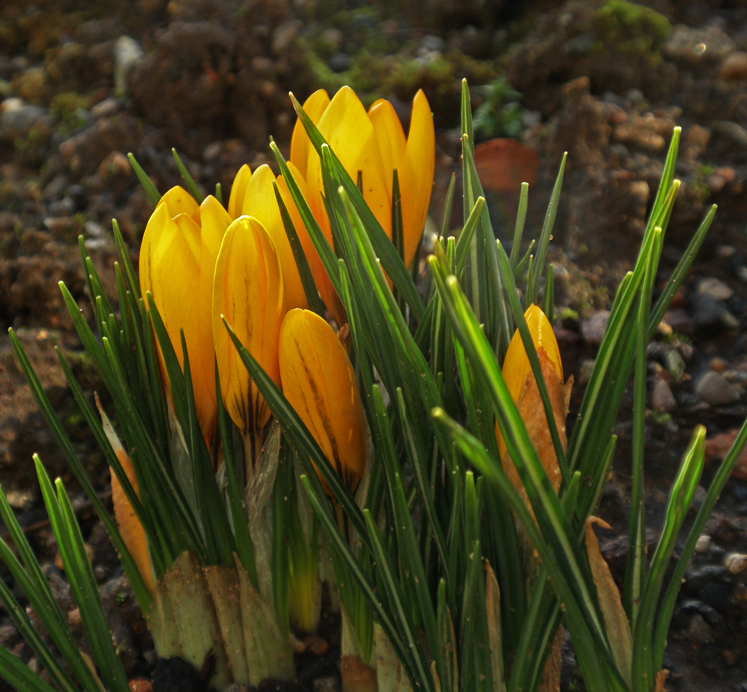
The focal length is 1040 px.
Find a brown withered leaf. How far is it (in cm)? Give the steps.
Pixel: (610, 602)
Opposite edges: (589, 517), (630, 683)
Span in the image = √((630 - 589)² + (683 - 517)²) = 171 px
Real span ≈ 2.5 cm
Distance from the camera = focal length · real span / span in the image = 1040 · 2.5 / 171 = 15.2 cm
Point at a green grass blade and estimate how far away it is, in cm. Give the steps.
Pixel: (662, 560)
Opposite edges: (633, 688), (698, 426)
Span in the image = √((698 - 633)² + (688 - 426)²) = 270 px
Real span ≈ 3.6 cm
Distance from the camera = focal length · real span / span in the image = 1040 · 3.6 / 270 = 13.9 cm
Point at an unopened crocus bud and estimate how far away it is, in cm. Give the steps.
Pixel: (187, 286)
Opposite edges: (175, 187), (209, 447)
Span in the image = √((209 - 175)² + (447 - 187)²) = 262 px
Real span ≈ 4.2 cm
Distance from the camera = focal length · real span / span in the image = 1040 · 4.2 / 262 = 16.7 cm
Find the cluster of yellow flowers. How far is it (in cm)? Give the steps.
Pixel: (268, 272)
Opposite edges: (208, 446), (358, 99)
Span in the image = √((358 - 208)² + (446 - 99)²) = 378 px
Real span ≈ 6.0 cm
Distance from the camera = focal length · real span / span in the image = 1040 · 6.0 / 378 = 16.5 cm
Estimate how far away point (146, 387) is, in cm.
17.5
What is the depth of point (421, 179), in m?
0.179
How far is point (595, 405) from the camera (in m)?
0.149
